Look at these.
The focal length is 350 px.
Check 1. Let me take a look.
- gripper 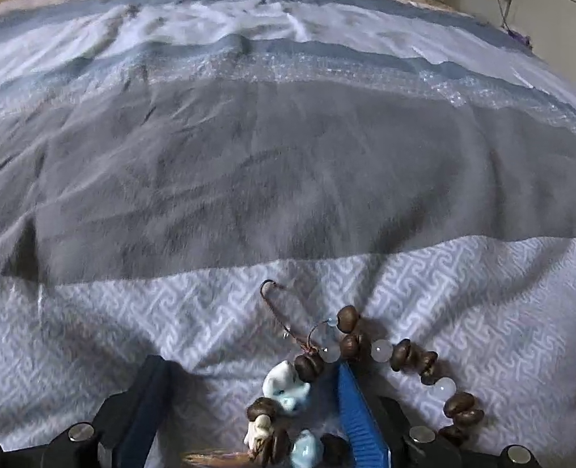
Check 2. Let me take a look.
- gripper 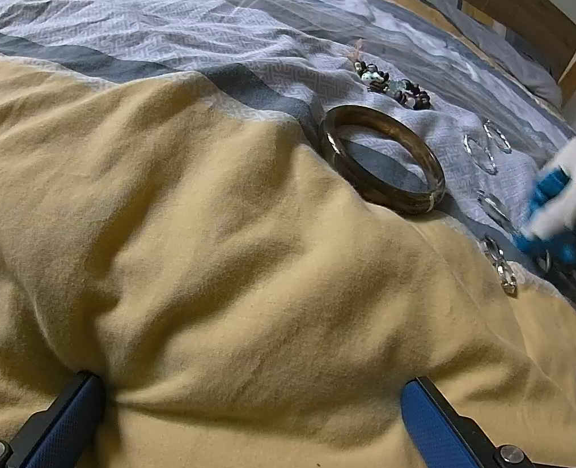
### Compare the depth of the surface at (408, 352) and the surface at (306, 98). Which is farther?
The surface at (306, 98) is further away.

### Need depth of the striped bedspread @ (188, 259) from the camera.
Around 100 mm.

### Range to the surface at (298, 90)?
Depth: 188 mm.

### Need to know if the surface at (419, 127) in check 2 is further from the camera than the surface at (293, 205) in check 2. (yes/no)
yes

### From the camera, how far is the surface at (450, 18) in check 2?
It's about 1113 mm away.

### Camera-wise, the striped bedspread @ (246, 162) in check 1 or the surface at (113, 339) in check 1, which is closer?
The surface at (113, 339) in check 1 sits closer.

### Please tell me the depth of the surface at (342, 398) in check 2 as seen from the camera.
It's about 92 mm away.

